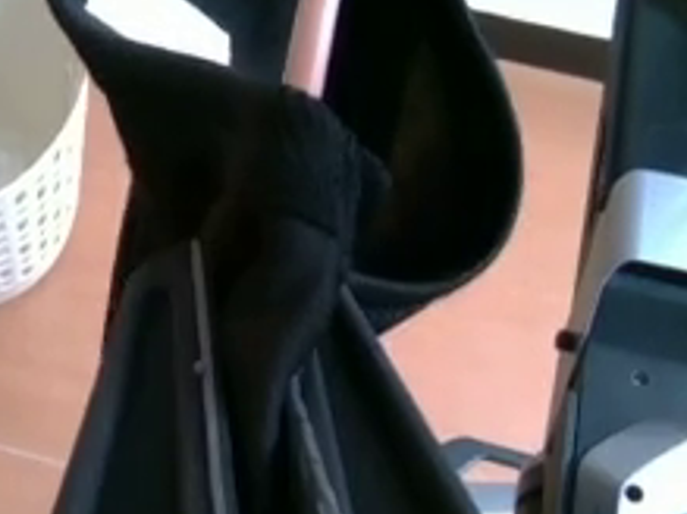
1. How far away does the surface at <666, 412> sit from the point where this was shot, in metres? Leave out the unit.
0.471
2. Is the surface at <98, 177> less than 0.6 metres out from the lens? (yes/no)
no
